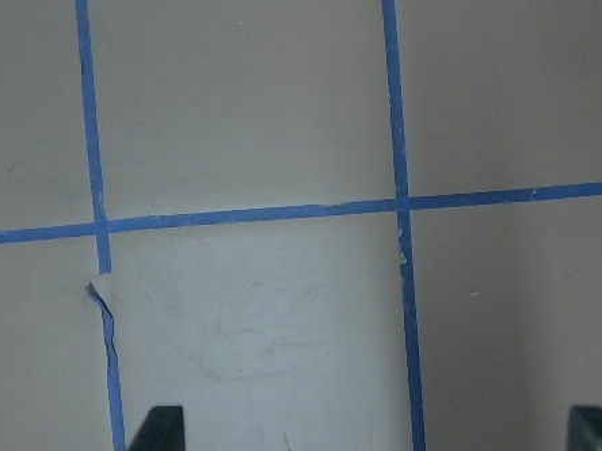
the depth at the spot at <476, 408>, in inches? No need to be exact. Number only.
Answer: 20
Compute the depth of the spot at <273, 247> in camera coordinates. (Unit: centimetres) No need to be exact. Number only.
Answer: 50
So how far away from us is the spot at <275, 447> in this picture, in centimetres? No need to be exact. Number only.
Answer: 51
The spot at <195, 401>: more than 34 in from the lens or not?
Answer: nope
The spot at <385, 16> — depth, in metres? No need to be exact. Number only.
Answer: 0.47
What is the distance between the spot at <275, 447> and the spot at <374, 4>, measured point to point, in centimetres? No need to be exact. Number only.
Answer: 36
